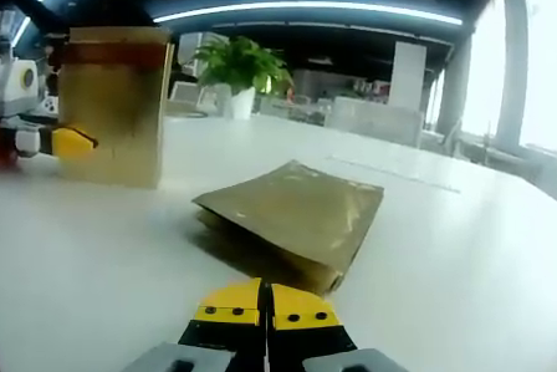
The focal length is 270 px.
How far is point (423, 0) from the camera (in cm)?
292.7
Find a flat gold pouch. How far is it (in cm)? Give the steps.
Position in the image: (292, 212)
Edges: (199, 195), (360, 245)
Size in pixels = √((360 - 199)² + (245 - 195)²) = 169 px
Actual size ≈ 12.6 cm
Depth = focal length · actual size / size in pixels = 270 · 12.6 / 169 = 20.1 cm
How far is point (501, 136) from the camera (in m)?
1.767
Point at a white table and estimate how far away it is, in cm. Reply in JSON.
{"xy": [463, 285], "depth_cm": 15.0}
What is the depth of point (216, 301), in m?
0.086
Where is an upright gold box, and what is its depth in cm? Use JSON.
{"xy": [121, 103], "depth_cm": 22.8}
